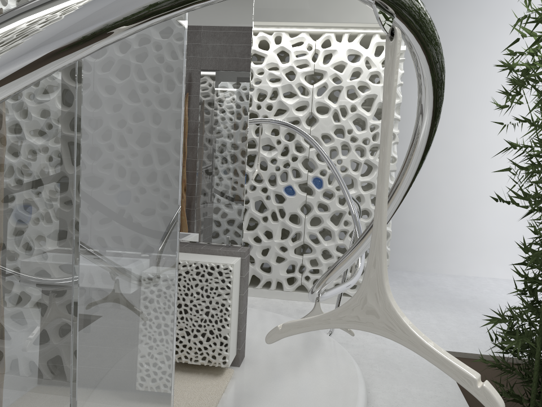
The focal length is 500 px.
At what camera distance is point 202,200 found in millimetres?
3683

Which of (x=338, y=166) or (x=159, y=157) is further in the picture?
(x=338, y=166)

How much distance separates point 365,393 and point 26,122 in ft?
9.46

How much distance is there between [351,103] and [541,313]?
10.8 ft

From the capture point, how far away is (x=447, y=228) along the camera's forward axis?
784cm

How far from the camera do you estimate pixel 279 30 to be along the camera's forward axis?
5.67 metres

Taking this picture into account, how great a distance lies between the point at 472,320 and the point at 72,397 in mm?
5148

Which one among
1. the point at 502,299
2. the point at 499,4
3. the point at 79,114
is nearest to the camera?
the point at 79,114

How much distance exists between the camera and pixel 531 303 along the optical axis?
3144mm

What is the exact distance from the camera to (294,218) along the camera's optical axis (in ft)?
22.1

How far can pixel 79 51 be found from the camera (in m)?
0.44

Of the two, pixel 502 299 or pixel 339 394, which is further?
pixel 502 299

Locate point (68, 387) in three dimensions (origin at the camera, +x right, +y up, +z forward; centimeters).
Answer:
(-52, -47, 128)

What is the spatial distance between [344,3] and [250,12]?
6.73 feet

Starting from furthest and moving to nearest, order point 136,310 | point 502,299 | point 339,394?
point 502,299
point 339,394
point 136,310

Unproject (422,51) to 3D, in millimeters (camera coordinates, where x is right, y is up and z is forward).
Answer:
(279, 279, 922)

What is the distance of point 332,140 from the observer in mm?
5767

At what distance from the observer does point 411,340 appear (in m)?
0.78

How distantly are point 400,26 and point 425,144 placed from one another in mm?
594

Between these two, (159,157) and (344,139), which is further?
(344,139)

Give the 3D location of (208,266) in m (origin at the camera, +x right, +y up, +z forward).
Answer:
(-0.41, -0.42, 3.31)

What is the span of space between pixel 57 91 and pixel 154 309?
88 cm

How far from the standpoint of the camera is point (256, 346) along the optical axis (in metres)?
4.03
